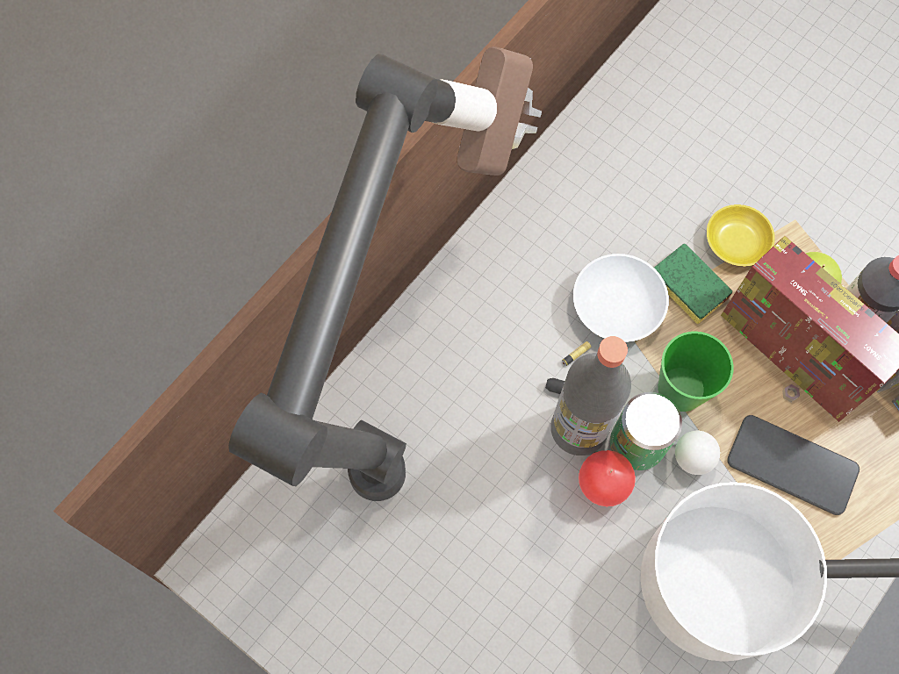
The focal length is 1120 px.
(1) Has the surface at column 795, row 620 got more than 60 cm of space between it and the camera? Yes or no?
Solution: Yes.
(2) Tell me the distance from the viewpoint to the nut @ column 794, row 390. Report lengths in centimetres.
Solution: The depth is 149 cm.
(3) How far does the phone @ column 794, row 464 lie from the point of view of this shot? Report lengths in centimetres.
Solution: 145 cm or so.
